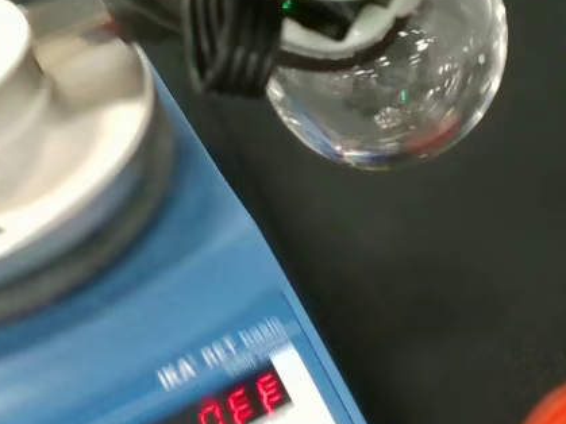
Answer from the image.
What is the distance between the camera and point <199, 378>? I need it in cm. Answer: 26.7 cm, roughly.
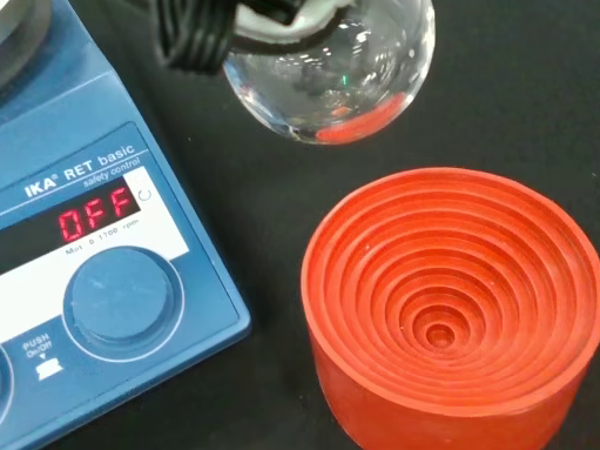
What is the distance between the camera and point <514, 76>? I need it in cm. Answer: 36.9 cm, roughly.
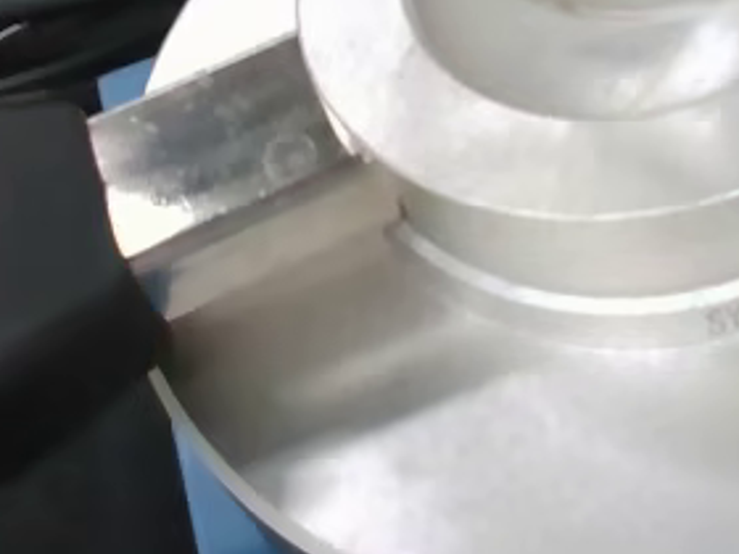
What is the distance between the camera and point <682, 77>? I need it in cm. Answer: 17.0 cm, roughly.
